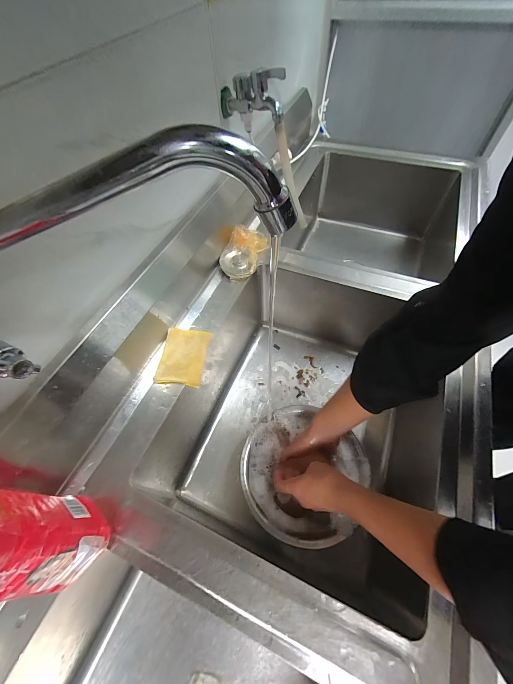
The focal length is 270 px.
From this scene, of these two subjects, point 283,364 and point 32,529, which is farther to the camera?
point 283,364

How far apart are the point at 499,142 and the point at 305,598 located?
4.208ft

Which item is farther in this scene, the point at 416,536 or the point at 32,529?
the point at 416,536

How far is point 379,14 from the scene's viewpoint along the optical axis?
31.89 inches

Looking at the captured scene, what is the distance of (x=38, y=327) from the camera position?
33.7 centimetres

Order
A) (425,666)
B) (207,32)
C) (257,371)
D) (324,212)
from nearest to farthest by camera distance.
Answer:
(425,666) < (207,32) < (257,371) < (324,212)

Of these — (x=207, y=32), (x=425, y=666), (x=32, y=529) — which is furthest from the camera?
(x=207, y=32)

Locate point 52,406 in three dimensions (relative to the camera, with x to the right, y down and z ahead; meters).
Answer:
(-0.265, 0.084, 0.358)

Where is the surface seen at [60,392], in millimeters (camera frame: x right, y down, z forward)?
(-256, 66, 359)

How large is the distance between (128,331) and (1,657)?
1.307ft

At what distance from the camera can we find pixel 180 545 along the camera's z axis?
0.355 m

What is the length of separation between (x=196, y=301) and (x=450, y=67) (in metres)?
1.040

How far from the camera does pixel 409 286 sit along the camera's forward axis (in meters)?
0.568

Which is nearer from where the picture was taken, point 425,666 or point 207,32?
point 425,666

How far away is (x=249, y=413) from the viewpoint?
2.313 ft

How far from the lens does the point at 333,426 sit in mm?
494

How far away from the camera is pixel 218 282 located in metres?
0.603

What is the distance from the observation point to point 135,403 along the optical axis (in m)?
0.463

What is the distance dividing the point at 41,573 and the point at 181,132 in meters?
0.395

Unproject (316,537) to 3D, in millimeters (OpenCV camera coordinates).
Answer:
(106, 345, 486)

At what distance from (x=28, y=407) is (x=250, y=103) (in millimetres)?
630

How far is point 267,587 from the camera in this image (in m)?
0.329

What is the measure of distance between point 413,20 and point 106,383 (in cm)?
125.5
